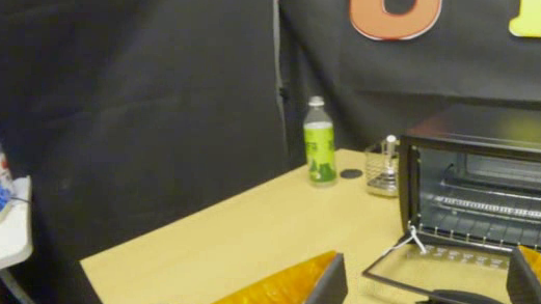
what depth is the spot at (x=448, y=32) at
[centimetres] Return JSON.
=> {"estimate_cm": 68}
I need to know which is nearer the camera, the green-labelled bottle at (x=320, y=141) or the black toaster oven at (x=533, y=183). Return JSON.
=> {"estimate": "black toaster oven"}
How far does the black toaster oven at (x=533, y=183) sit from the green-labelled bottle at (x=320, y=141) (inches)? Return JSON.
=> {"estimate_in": 16}
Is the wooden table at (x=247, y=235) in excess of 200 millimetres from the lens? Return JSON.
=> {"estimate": true}
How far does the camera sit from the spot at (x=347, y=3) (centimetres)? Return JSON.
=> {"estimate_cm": 87}
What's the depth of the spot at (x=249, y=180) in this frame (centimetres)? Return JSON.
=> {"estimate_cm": 110}
